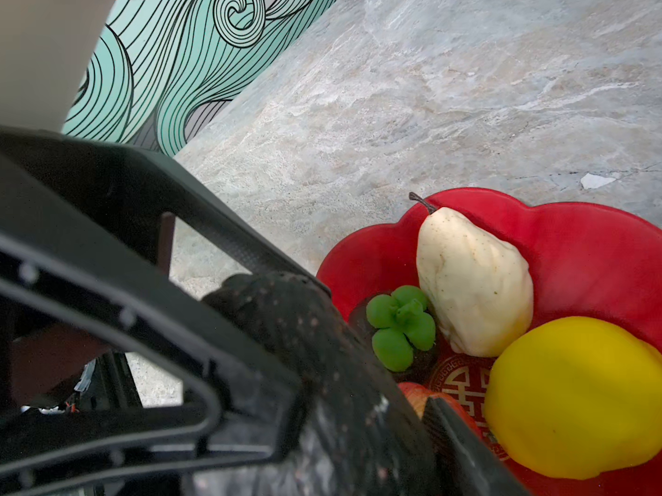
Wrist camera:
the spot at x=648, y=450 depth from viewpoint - 147 millimeters.
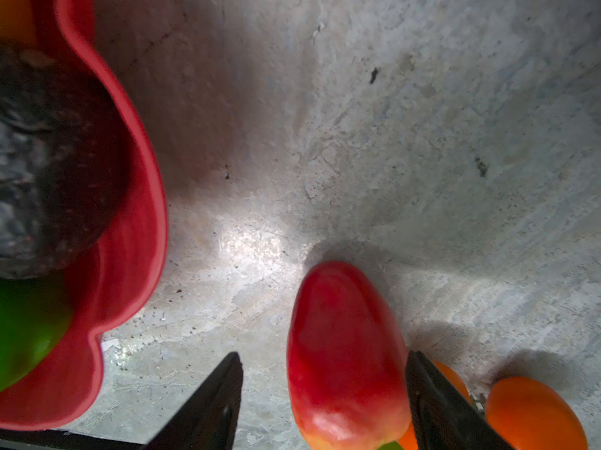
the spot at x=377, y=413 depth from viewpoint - 94 millimeters.
